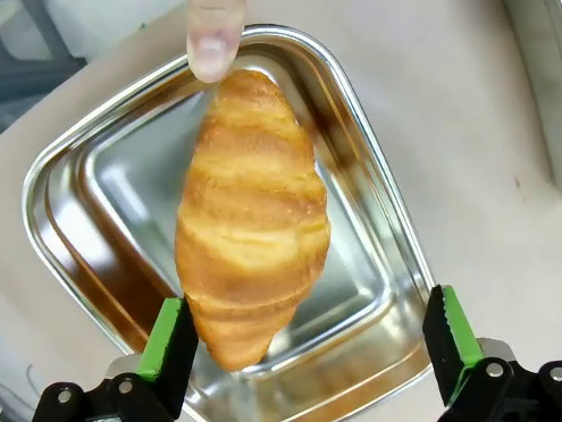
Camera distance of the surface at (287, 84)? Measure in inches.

7.1 in.

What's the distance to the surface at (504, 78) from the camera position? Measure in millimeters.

199 mm.

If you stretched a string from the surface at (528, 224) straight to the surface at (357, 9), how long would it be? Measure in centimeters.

17.9 cm.

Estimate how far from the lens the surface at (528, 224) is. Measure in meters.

0.241 m.

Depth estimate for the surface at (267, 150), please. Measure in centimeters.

14.8 cm.

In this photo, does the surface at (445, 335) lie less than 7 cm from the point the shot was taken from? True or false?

False.

